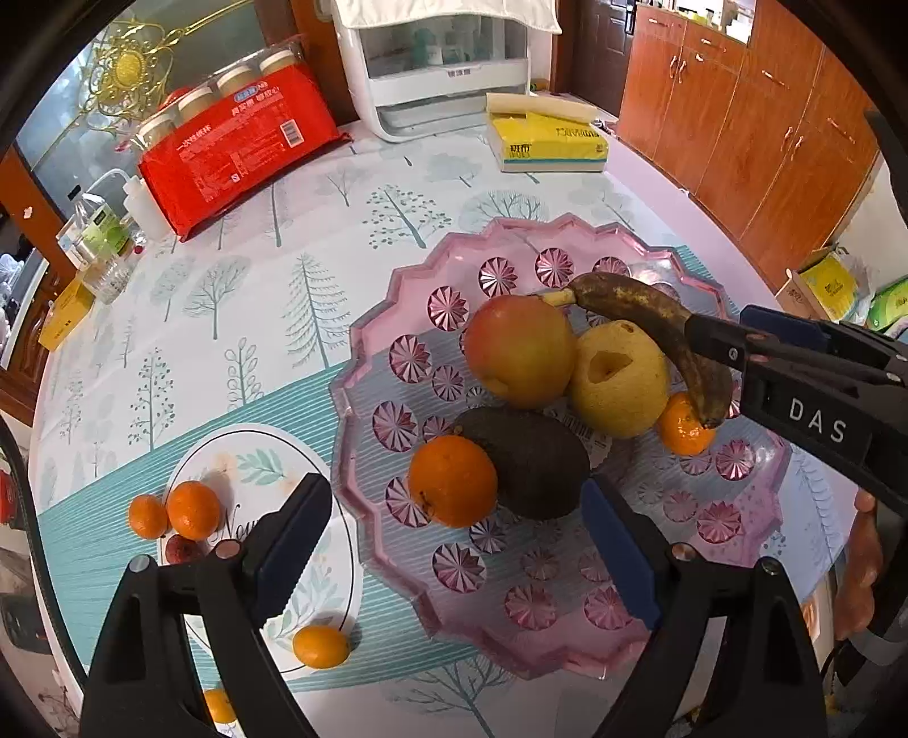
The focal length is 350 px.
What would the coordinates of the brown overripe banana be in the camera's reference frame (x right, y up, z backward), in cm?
[10.2, 5.6, -19.9]

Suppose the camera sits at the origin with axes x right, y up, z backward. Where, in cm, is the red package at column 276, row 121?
[-24.1, 36.1, -33.2]

